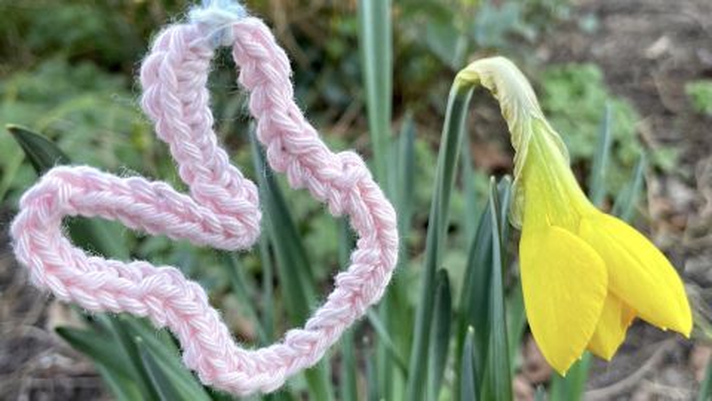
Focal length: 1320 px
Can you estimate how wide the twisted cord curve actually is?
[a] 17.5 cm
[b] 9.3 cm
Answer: [b]
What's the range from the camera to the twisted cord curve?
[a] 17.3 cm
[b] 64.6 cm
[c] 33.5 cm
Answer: [c]
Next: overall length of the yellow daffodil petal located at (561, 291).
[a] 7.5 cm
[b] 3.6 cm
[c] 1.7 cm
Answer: [b]
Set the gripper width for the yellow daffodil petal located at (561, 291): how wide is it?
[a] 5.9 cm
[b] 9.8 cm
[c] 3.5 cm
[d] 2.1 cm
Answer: [d]
